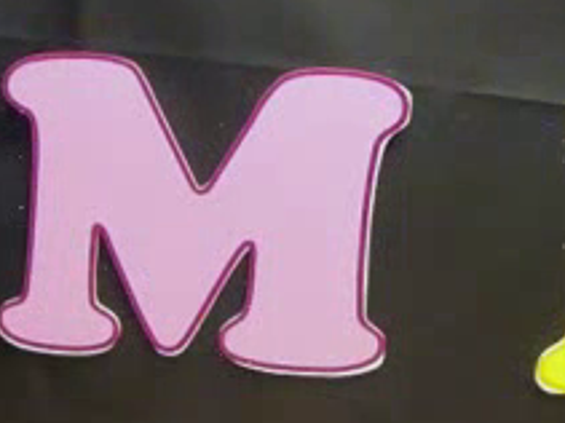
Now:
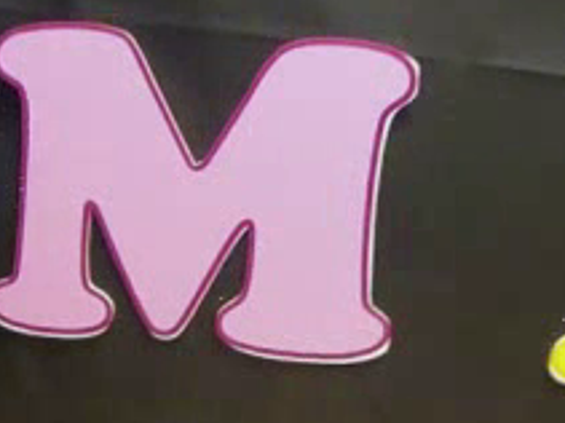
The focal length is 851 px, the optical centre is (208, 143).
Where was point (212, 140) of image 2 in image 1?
[215, 165]
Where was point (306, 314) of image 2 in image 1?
[305, 330]
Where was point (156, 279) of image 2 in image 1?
[161, 298]
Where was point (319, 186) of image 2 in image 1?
[317, 208]
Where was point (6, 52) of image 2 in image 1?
[16, 80]
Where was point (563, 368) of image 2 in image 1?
[549, 378]
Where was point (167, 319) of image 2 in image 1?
[171, 336]
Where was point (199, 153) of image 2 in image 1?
[202, 178]
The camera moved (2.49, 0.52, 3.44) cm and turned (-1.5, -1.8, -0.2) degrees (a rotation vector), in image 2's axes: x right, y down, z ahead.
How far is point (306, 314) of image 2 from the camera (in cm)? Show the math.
Match in image 1: (305, 330)
Lens distortion: too large to triangulate
Estimated depth: about 71.6 cm
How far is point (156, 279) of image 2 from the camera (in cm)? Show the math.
Match in image 1: (161, 298)
Lens distortion: too large to triangulate
Estimated depth: about 72.0 cm
